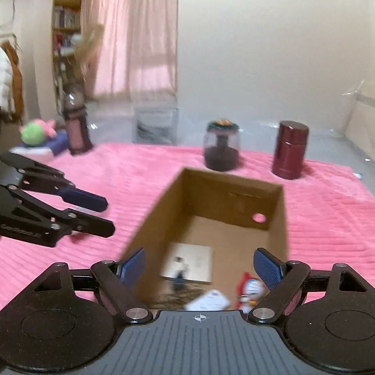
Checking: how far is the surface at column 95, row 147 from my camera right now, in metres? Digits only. 0.961
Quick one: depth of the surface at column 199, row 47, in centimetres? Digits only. 120.5
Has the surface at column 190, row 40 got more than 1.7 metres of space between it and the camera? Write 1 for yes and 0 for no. 0
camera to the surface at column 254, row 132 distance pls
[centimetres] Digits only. 113.3
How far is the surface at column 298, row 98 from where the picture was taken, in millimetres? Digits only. 1217
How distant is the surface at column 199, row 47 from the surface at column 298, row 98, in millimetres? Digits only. 735
